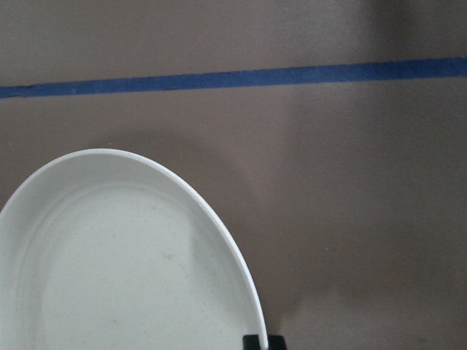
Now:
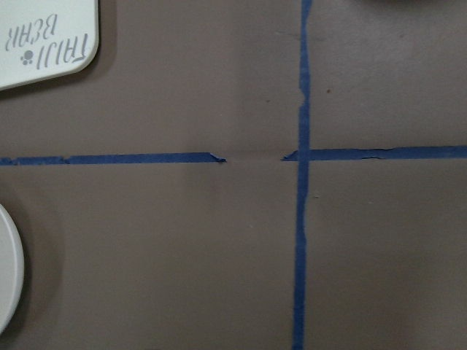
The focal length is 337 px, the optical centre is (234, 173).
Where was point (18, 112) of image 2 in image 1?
out of view
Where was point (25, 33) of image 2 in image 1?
out of view
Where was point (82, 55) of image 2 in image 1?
out of view
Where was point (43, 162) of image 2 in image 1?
out of view
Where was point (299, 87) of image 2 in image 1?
out of view
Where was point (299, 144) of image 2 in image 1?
out of view
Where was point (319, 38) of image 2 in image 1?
out of view
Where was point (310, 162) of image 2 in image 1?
out of view
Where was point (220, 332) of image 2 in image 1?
out of view
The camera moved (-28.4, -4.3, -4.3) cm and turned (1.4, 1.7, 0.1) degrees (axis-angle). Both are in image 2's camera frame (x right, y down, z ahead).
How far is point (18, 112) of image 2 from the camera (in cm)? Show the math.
Match in image 1: out of view, so can't triangulate
Depth by eye ≈ 41.2 cm
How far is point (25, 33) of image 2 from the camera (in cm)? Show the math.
Match in image 1: out of view, so can't triangulate
Depth by eye ≈ 41.8 cm
